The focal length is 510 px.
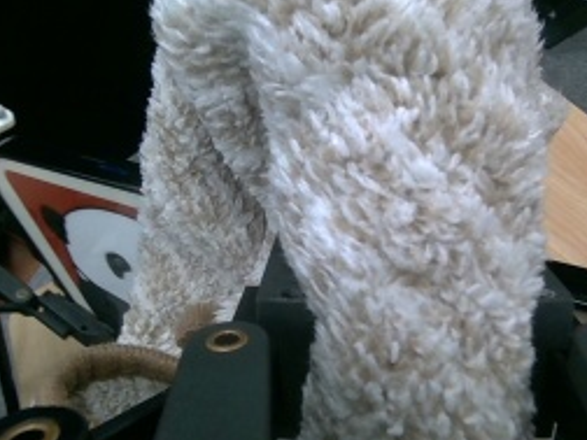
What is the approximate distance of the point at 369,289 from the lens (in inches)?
2.91

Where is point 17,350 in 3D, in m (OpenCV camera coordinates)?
(-0.271, 0.130, 0.530)

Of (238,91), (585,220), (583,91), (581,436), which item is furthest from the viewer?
(583,91)

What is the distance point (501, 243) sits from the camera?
0.237 ft

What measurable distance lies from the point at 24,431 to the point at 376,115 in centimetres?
6.1

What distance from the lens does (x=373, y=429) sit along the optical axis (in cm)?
7.3

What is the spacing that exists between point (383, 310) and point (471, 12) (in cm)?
4.5

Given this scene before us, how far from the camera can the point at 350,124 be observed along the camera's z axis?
0.076 m

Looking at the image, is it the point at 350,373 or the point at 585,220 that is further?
the point at 585,220

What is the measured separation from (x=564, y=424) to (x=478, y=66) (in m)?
0.055

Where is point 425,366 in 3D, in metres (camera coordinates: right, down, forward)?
(0.019, 0.021, 0.071)

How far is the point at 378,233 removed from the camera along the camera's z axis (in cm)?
7.4

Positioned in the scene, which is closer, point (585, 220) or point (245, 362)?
point (245, 362)

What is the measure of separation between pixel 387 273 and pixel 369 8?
0.126ft

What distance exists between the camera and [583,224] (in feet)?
1.322

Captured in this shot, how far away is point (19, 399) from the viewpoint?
1.639 feet

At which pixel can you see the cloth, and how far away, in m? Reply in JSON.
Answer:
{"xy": [371, 208], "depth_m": 0.074}

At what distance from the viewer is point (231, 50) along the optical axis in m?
0.089
